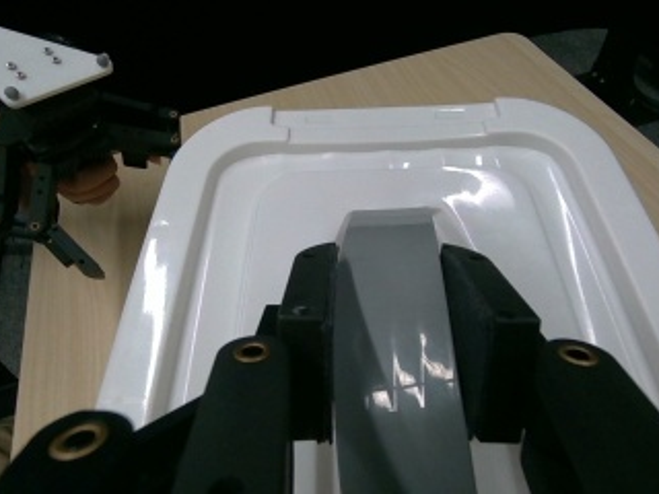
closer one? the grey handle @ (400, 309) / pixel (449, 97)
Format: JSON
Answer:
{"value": "grey handle @ (400, 309)"}
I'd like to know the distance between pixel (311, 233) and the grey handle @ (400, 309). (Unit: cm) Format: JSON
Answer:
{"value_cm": 8.5}
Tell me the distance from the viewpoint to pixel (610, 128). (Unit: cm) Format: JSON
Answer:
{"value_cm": 45.4}
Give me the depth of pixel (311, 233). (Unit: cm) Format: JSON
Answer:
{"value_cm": 16.6}
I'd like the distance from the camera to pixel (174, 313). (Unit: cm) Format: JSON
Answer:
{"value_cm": 12.4}
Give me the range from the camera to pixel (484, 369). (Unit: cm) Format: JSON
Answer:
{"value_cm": 7.0}
